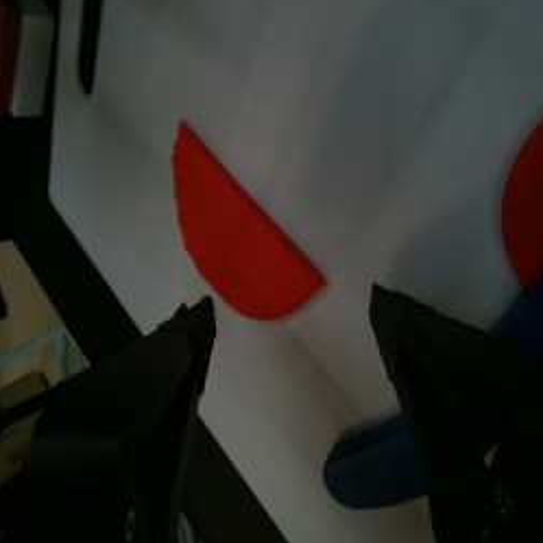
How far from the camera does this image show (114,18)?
23.3cm

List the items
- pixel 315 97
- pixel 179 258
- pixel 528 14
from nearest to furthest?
pixel 528 14 → pixel 315 97 → pixel 179 258

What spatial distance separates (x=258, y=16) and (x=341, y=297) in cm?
11.7

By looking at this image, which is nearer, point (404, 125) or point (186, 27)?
point (404, 125)

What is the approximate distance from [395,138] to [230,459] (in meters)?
0.20

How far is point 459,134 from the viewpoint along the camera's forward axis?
13.5cm

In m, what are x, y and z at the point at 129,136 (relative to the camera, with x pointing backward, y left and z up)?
(-0.248, 0.103, 0.074)

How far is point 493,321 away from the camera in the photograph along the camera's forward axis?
0.14 m

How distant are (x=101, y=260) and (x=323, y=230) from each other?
218mm

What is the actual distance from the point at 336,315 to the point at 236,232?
7.1cm

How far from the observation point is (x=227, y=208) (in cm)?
20.7

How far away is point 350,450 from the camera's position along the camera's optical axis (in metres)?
0.19

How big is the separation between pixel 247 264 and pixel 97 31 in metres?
0.17

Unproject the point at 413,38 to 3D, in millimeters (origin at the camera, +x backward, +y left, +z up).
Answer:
(-137, -58, 72)

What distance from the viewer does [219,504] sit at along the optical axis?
275 mm

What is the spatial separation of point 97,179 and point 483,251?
10.89 inches

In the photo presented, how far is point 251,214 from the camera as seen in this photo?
0.648ft

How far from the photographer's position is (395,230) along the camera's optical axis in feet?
0.51

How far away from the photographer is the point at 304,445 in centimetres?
21.4

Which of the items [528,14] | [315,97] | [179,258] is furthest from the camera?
[179,258]

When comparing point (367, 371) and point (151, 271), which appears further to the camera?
point (151, 271)

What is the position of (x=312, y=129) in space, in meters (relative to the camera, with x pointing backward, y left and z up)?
(-0.169, -0.021, 0.053)
